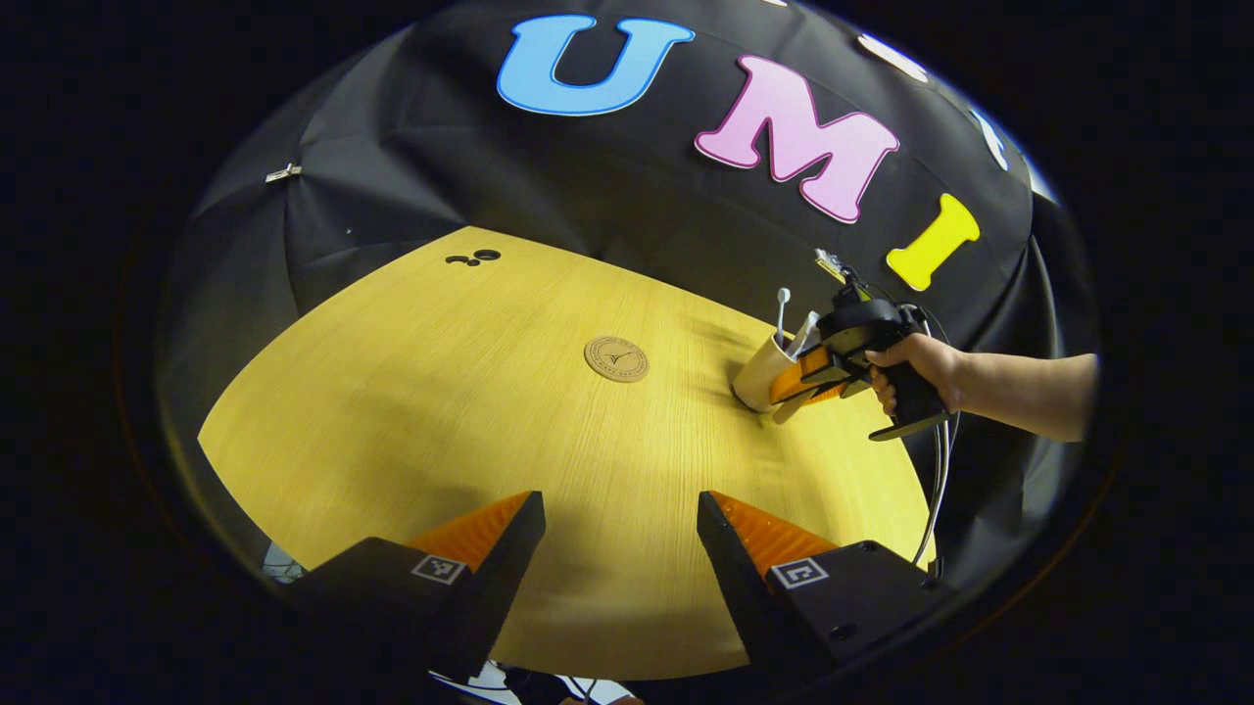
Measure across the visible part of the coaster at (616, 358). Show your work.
True span ≈ 9.0 cm
Edge pixels: (588, 345), (645, 373)
Span in pixels = √((645 - 588)² + (373 - 345)²) = 64 px
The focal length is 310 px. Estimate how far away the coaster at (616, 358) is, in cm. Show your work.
Distance = focal length · true span / span in pixels = 310 · 9.0 / 64 = 43.6 cm
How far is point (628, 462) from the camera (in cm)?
29.8
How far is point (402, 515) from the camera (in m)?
0.17
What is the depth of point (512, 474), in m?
0.25
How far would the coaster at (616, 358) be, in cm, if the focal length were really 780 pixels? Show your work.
Distance = focal length · true span / span in pixels = 780 · 9.0 / 64 = 109.7 cm
